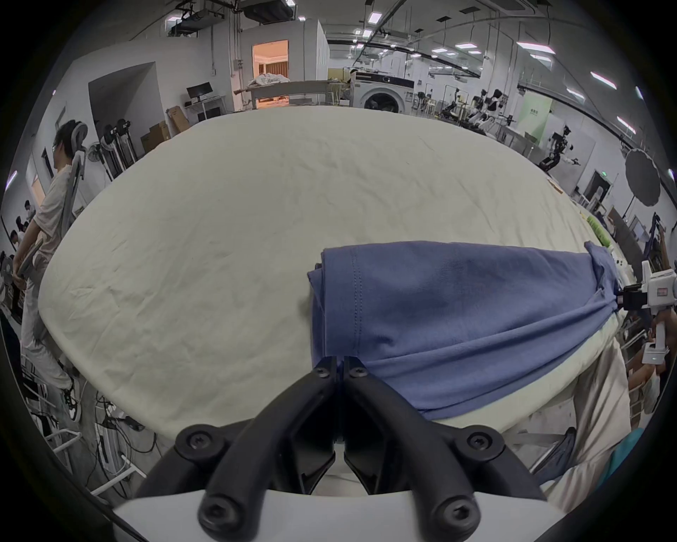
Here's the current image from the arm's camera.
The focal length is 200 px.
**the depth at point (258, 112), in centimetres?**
About 68.8 centimetres.

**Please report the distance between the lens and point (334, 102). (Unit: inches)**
Its depth is about 178.2 inches.

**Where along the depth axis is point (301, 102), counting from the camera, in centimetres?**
Maybe 470.8 centimetres.

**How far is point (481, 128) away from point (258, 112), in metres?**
Close to 5.085 metres.

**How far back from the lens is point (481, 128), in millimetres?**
Looks like 3058 millimetres.

